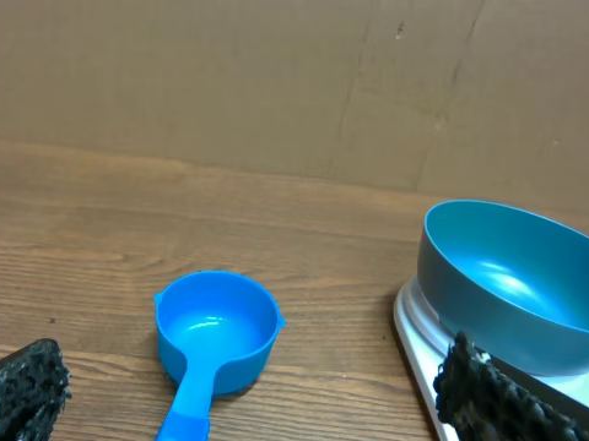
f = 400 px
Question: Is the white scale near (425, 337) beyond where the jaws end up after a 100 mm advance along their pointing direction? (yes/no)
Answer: yes

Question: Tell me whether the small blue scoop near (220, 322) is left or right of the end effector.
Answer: left

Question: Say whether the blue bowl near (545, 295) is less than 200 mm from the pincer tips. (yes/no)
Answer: no

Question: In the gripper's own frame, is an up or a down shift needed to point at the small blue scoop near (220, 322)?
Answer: down

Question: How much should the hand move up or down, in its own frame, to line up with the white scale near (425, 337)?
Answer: down: 15.1 cm

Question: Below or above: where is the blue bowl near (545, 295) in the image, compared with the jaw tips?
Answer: above

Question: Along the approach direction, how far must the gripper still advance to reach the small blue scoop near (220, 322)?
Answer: 17.9 cm

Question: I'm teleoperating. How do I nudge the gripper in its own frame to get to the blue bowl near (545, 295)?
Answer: right: 25.5 cm, down: 14.4 cm and forward: 21.9 cm

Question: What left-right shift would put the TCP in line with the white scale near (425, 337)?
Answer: right: 13.1 cm

